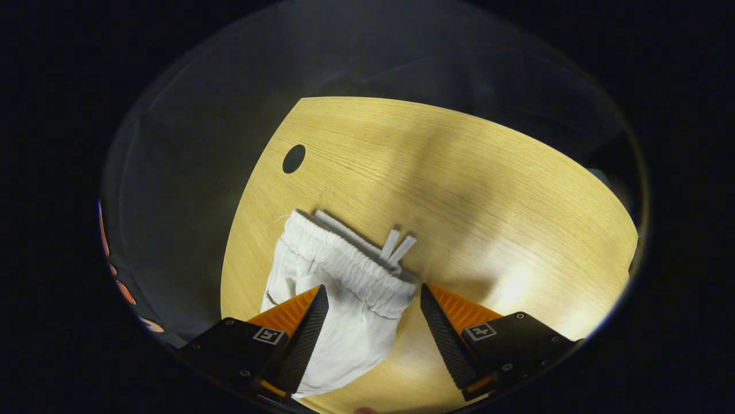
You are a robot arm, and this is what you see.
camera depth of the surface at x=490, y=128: 0.13 m
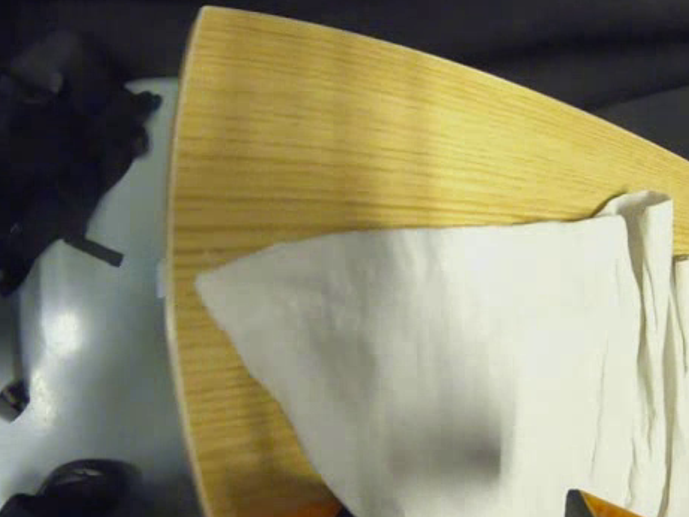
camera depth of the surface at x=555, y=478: 0.18 m
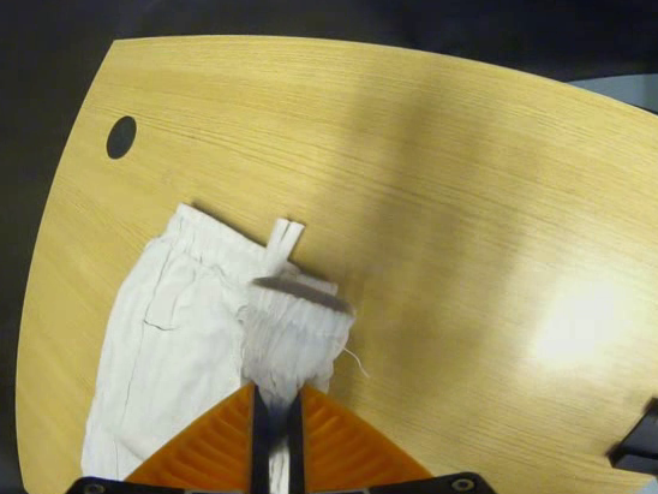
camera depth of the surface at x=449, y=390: 0.22 m
